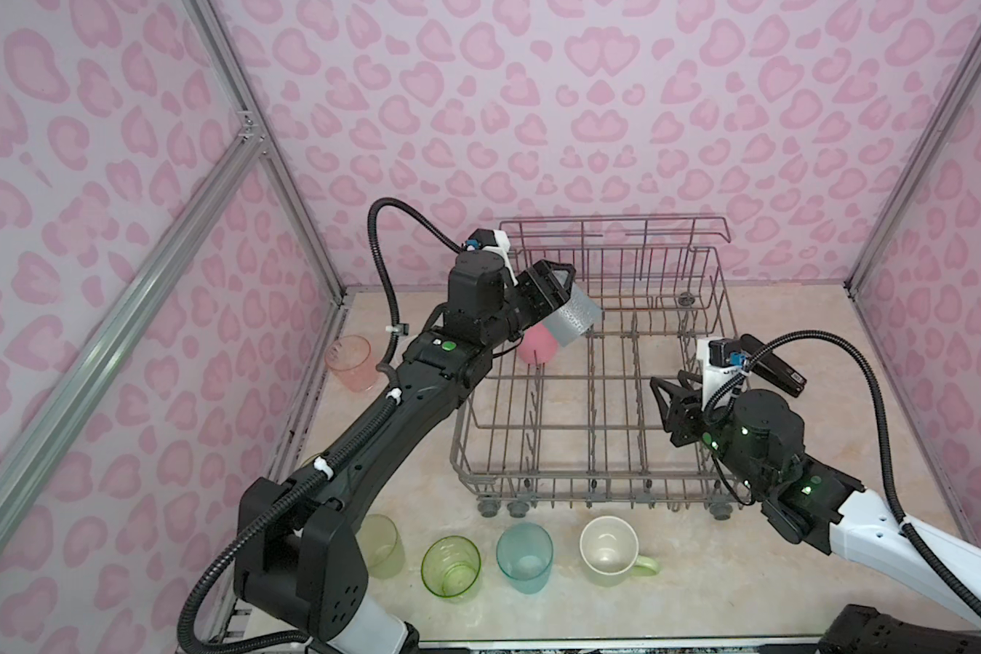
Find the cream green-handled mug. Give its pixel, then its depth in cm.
(609, 554), 84.4 cm
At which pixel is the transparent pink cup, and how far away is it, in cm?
(362, 370), 103.0 cm
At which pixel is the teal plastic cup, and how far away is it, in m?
(525, 553), 0.853 m
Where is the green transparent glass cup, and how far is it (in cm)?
(451, 567), 84.2 cm
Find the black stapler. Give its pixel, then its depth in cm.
(781, 370), 103.7 cm
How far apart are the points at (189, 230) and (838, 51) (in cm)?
102.6
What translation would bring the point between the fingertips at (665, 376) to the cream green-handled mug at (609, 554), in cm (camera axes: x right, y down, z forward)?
-7.3, 28.2, 7.0
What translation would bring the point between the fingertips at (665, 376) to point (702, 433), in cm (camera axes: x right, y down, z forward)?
2.9, 6.3, -9.6
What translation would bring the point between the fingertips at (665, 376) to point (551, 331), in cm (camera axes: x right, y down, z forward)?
-16.2, -6.4, 1.4
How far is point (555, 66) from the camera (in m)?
0.901
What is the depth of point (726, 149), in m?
1.020
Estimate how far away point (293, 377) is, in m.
1.107
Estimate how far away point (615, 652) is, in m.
0.776
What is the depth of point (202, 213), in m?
0.783
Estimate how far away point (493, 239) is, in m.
0.740
